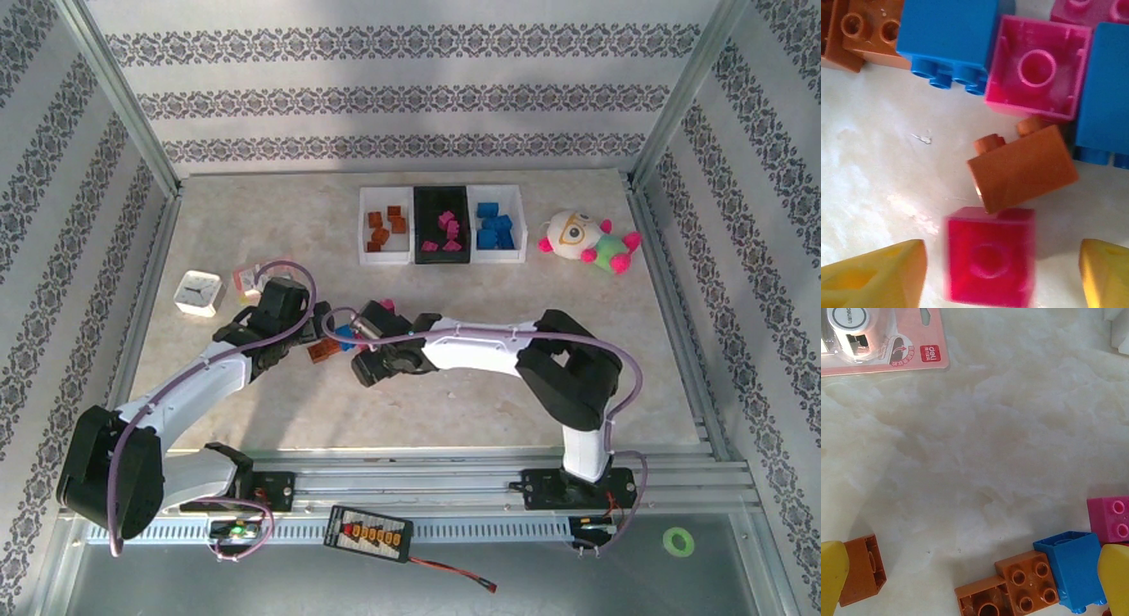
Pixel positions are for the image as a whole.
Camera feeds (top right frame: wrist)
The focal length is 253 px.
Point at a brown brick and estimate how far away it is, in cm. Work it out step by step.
Pixel: (1021, 168)
Opposite edges: (973, 181), (1066, 144)
Apparent size = √((1066 − 973)² + (181 − 144)²) = 100 px
Real size ≈ 3.2 cm
Distance = focal length × real size ÷ apparent size = 253 × 3.2 ÷ 100 = 8.1 cm
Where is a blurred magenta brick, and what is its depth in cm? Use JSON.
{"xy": [989, 263], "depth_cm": 9.5}
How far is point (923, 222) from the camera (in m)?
0.12
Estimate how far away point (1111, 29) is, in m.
0.08
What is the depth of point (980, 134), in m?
0.11
